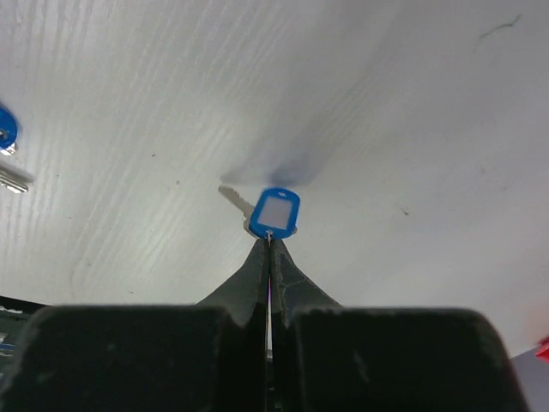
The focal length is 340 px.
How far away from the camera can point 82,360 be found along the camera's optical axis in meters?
0.030

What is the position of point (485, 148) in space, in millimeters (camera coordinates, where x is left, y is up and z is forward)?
(-122, 34, 192)

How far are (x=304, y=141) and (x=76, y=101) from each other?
11.1cm

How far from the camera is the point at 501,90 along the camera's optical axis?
0.549ft

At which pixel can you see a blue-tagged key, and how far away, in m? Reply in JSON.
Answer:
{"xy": [274, 213], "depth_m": 0.174}

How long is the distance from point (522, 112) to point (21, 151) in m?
0.262

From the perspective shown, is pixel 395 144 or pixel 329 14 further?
pixel 395 144

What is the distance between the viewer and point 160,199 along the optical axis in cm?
19.7

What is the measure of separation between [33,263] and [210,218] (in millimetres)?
128

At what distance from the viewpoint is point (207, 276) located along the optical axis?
0.251 metres

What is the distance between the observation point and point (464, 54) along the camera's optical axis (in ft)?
0.504

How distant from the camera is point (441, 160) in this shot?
0.195 metres

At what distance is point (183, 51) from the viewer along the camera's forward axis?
142 mm

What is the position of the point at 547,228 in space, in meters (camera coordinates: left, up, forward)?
(-0.203, -0.016, 0.247)

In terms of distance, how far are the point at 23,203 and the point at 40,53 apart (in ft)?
0.305

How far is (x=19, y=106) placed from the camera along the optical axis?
152mm

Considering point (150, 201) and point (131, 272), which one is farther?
point (131, 272)

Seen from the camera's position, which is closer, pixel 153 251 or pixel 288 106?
pixel 288 106
